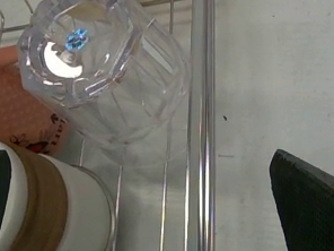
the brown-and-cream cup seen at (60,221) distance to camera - 0.217 m
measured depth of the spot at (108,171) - 0.306 m
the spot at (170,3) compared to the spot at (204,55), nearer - the spot at (204,55)
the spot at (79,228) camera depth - 0.231 m
